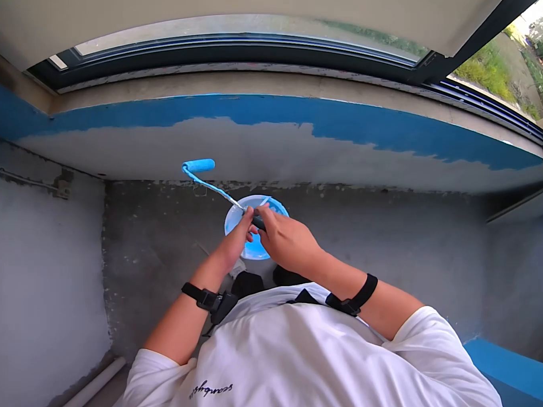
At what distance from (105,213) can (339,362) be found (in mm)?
1673

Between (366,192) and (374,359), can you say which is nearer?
(374,359)

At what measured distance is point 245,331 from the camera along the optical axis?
1.240ft

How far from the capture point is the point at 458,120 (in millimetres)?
543

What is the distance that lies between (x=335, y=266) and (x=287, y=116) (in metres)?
0.399

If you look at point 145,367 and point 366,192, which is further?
point 366,192

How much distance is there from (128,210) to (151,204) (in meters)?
0.184

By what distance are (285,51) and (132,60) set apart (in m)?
0.351

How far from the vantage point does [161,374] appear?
27.7cm

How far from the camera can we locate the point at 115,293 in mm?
1340

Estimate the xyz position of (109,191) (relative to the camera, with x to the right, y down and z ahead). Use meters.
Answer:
(-1.095, -0.075, 1.402)

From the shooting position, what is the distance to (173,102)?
50.8cm

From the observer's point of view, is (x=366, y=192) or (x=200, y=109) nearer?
(x=200, y=109)

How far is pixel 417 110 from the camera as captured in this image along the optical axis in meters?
0.534

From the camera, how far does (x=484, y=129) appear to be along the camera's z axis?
55.3 cm

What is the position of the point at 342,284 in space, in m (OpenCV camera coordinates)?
(0.120, 0.137, 0.390)

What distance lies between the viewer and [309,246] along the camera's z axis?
0.429m

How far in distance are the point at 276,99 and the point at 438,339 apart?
558 millimetres

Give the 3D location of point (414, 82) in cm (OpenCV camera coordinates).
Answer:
(36.8, -30.9, 49.8)

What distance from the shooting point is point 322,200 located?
1.509 m

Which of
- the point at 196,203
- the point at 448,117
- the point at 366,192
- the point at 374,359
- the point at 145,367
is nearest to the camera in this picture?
the point at 374,359

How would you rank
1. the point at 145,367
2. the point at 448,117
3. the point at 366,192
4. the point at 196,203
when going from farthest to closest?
the point at 366,192, the point at 196,203, the point at 448,117, the point at 145,367

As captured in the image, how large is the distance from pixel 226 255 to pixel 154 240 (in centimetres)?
115.6
